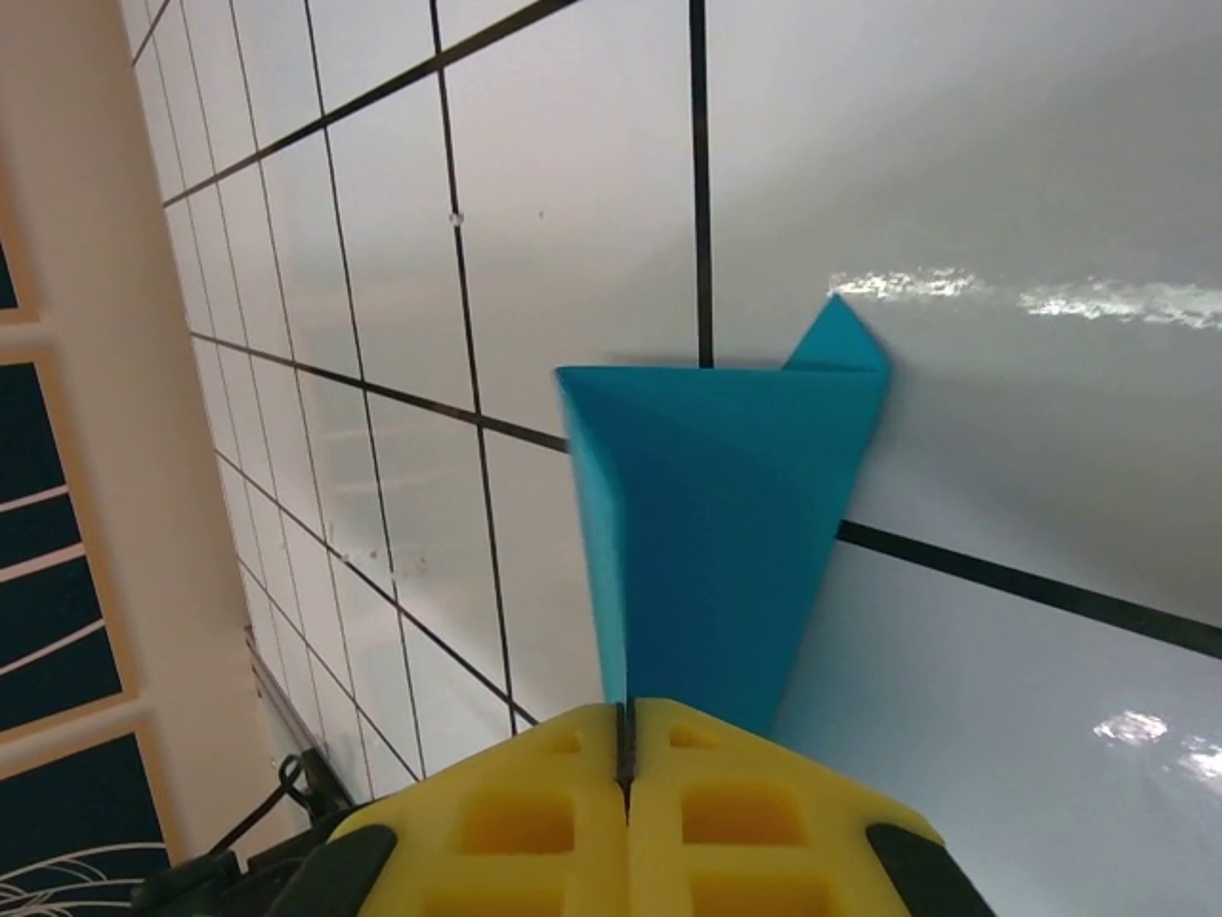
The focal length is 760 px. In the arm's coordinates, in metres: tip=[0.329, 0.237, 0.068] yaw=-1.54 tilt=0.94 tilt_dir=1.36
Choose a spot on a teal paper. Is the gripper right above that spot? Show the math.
Teal paper: at (715, 472)
Where the gripper would land: (894, 613)
Offset right in the image ≈ -0.020 m
Offset up in the image ≈ 0.024 m
Image right, in the arm's axes = (cos(yaw), sin(yaw)) = (cos(-1.54), sin(-1.54)) = (0.031, -1.000)
Image up, in the arm's axes = (-sin(yaw), cos(yaw)) = (1.000, 0.031)
Move = offset right * image right + offset up * image up = -0.020 * (0.031, -1.000) + 0.024 * (1.000, 0.031) = (0.023, 0.021) m
Goal = tip + move = (0.329, 0.237) + (0.023, 0.021) = (0.352, 0.258) m
Distance to move = sqrt(0.023^2 + 0.021^2) = 0.031 m
Lined up (within 0.02 m)? 0.031 >= 0.02, so no
